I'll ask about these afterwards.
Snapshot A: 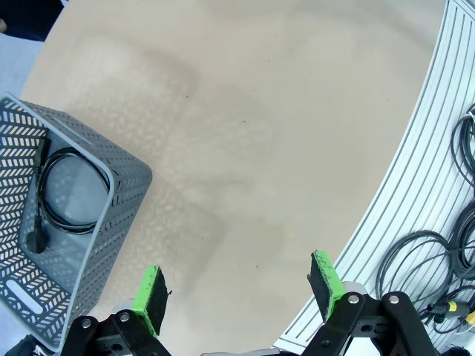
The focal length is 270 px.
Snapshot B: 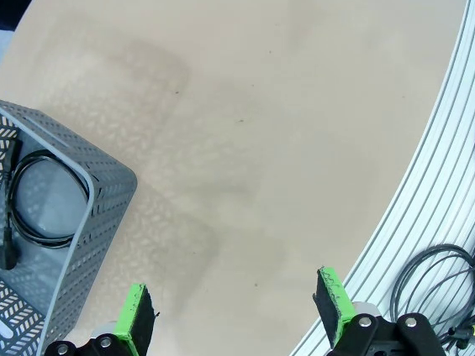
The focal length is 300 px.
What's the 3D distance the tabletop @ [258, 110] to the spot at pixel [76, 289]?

29.2 centimetres.

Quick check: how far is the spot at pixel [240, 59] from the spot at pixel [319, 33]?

10.2 centimetres.

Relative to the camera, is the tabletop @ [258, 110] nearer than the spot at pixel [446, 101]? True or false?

True.

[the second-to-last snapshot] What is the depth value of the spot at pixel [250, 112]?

33.7 centimetres.

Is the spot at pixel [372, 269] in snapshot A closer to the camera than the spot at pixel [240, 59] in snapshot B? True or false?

False.

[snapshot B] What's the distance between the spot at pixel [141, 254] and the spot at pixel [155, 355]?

15.8 centimetres.

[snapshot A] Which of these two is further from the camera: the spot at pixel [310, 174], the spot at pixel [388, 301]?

The spot at pixel [310, 174].

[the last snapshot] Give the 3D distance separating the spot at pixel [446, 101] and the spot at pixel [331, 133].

32.2 centimetres.

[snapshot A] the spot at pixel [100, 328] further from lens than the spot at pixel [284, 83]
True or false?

False.

